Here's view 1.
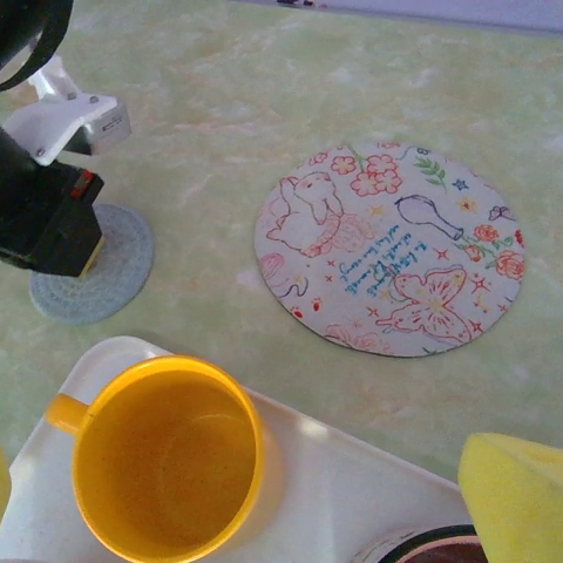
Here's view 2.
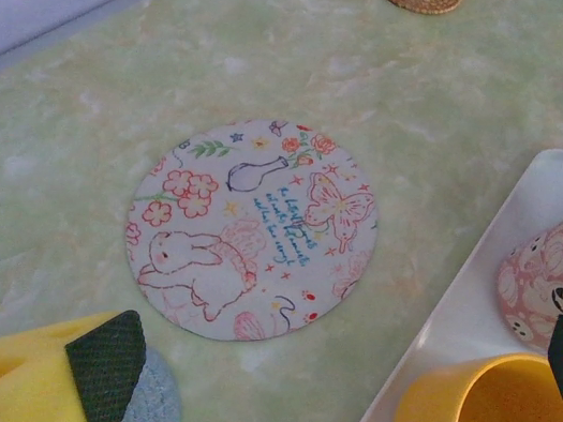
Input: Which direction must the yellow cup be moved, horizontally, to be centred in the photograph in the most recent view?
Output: left
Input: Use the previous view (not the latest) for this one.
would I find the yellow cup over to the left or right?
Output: left
